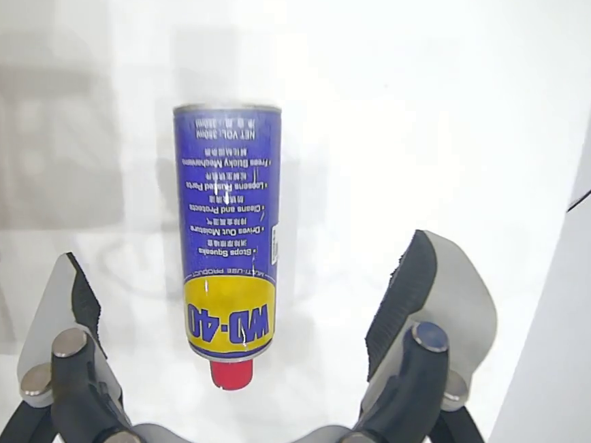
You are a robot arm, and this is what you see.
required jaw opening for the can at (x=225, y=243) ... 6.1 centimetres
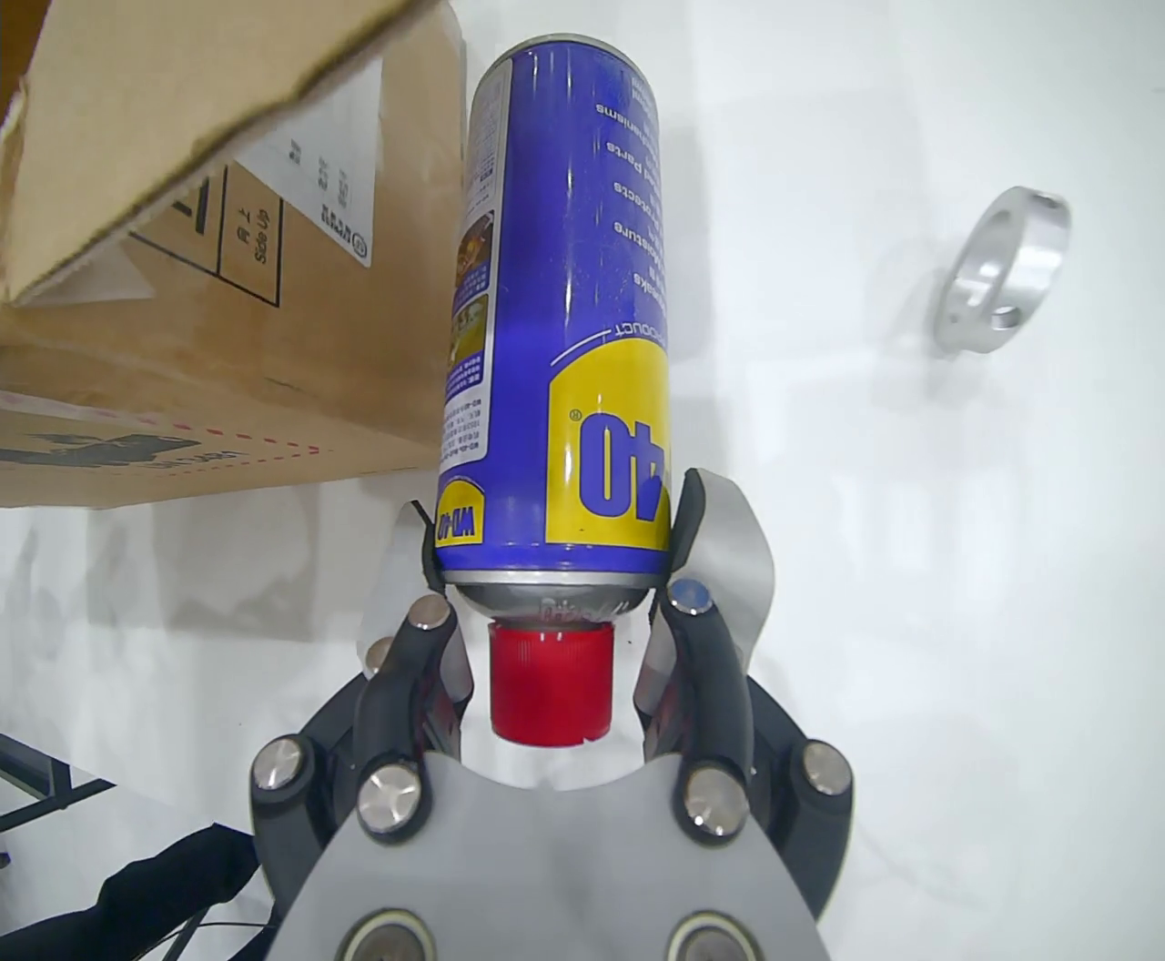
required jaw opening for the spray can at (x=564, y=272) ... 5.4 centimetres
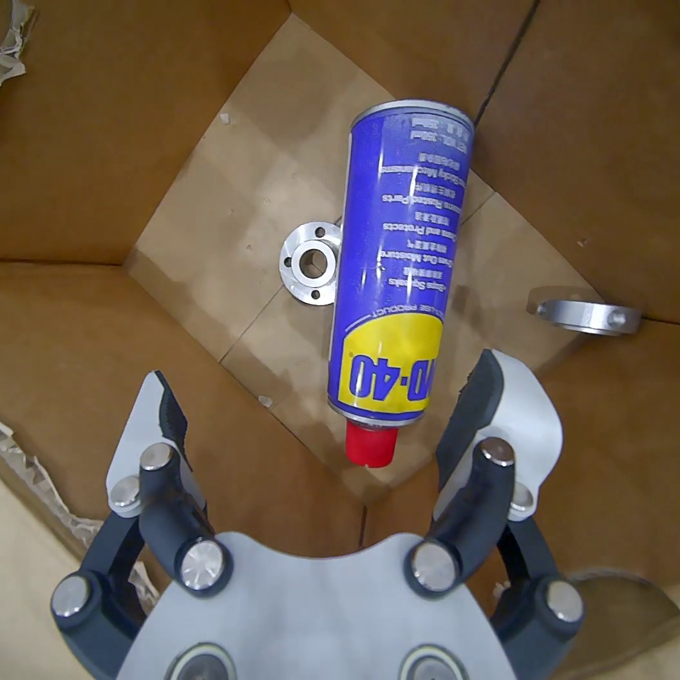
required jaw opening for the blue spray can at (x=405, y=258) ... 6.0 centimetres
